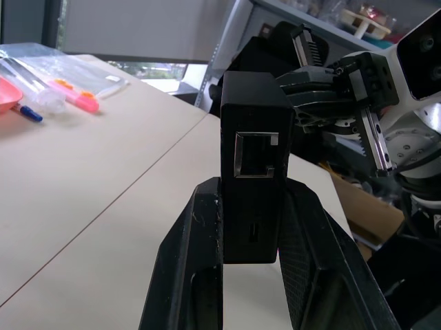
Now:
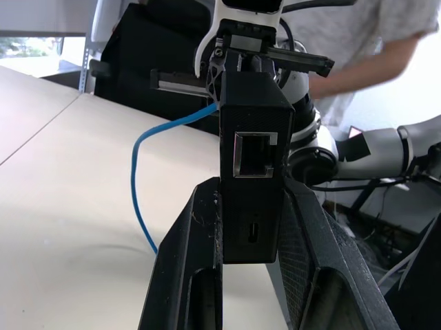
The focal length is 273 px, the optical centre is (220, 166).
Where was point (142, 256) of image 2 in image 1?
[260, 282]
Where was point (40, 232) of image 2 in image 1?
hidden
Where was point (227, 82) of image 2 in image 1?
on the gripper
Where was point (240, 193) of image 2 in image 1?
moved
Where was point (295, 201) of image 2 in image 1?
on the gripper
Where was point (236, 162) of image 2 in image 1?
moved
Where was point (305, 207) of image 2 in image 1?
on the gripper
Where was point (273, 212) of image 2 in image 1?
on the gripper
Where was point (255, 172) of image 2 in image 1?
moved
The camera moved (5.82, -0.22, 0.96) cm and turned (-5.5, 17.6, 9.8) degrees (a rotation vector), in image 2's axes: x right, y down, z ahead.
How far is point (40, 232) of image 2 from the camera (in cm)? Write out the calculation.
Match in image 1: hidden, so can't triangulate
Depth by eye ≈ 28.7 cm
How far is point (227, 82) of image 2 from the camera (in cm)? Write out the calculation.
Match in image 1: it moves with the camera, so can't triangulate
Depth by eye ≈ 9.9 cm
